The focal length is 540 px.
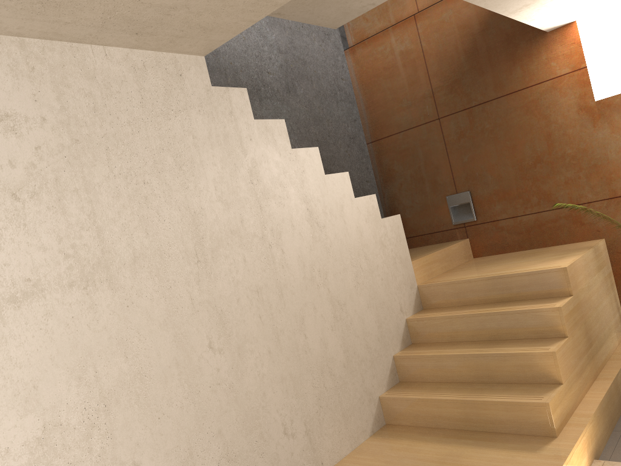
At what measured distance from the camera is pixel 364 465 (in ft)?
9.56

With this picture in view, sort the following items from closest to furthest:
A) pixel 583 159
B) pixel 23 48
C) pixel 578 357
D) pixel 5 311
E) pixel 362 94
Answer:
pixel 5 311 → pixel 23 48 → pixel 578 357 → pixel 583 159 → pixel 362 94

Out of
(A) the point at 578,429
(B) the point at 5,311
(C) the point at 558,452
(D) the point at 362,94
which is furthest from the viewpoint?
(D) the point at 362,94

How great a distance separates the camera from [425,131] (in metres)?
4.80

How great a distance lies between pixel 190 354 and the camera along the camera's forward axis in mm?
2441

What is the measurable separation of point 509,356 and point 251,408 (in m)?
1.49

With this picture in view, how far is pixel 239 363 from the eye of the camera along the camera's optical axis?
2.63 meters

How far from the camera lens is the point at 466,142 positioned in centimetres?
457

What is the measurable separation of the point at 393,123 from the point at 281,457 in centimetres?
326

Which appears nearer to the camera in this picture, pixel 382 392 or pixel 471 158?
pixel 382 392

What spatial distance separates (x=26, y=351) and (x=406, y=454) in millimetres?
1984

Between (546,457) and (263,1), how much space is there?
8.06ft

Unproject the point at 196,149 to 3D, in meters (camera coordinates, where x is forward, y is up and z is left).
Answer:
(2.67, 0.41, 0.57)

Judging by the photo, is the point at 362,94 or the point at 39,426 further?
the point at 362,94

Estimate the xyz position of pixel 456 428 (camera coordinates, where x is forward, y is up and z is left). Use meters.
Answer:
(3.07, -1.11, -0.84)

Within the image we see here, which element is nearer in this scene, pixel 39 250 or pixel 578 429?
pixel 39 250

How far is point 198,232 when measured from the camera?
8.50 ft

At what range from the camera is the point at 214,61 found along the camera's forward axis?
394 cm

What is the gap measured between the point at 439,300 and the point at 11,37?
3.00 metres

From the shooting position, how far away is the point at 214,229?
267cm

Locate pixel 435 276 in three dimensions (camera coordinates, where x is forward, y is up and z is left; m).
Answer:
(4.17, -0.34, -0.97)

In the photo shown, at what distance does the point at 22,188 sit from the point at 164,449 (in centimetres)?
120

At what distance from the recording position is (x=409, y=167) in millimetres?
4963
